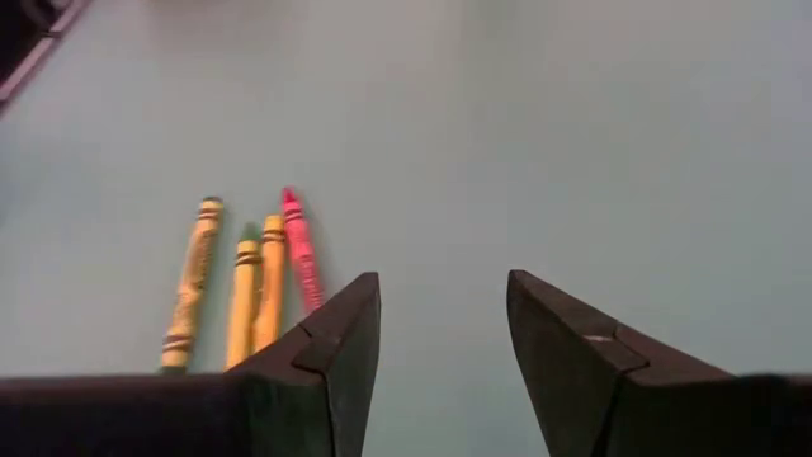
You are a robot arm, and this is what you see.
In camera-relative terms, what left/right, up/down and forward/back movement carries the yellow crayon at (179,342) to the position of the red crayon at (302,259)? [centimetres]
right by 4.5; up by 3.1; forward by 1.3
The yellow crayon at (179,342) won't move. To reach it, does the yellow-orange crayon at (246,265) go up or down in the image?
down
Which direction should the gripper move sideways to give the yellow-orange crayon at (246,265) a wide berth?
right
